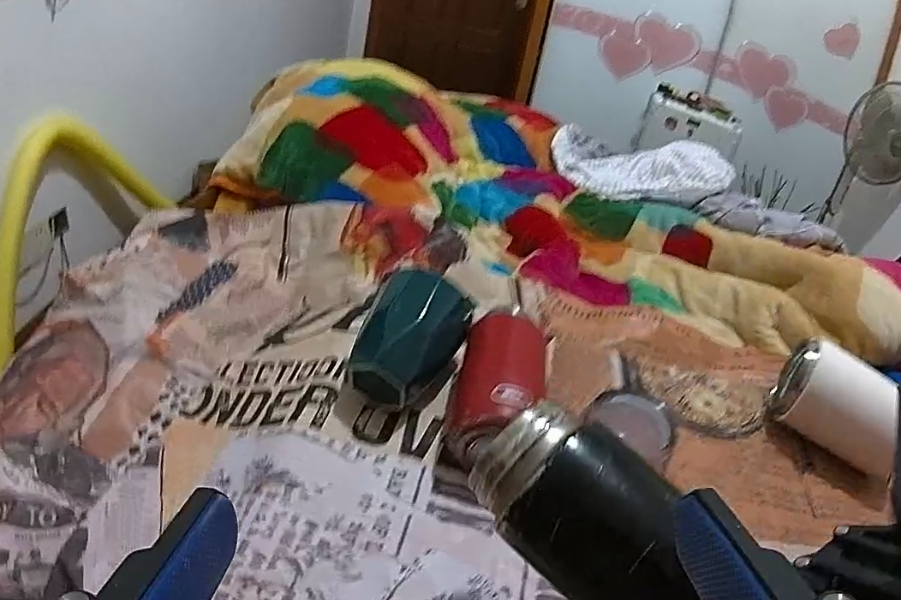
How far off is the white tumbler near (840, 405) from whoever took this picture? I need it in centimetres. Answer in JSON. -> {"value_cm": 34.7}
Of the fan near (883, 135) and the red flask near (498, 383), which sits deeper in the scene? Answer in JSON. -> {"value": "fan"}
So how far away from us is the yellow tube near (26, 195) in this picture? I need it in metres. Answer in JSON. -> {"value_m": 0.832}
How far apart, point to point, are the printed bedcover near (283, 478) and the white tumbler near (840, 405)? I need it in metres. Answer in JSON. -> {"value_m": 0.427}
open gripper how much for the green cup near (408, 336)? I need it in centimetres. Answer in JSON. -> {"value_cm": 6.5}
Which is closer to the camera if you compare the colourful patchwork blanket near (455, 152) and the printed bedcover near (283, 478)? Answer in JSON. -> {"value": "printed bedcover"}
